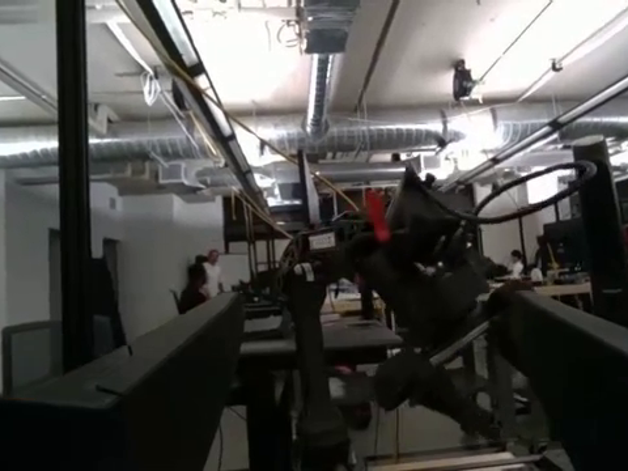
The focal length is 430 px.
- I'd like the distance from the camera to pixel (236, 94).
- 4.167 metres
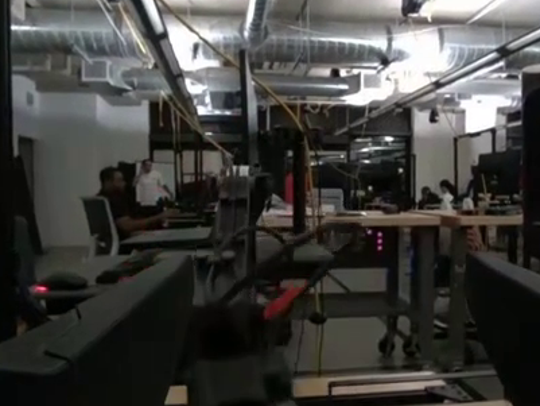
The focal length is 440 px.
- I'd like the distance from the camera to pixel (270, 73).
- 5.552 metres
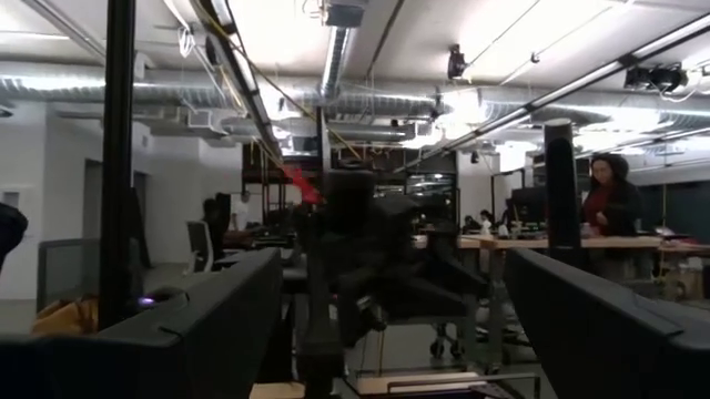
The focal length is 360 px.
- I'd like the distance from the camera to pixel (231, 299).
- 0.075 metres
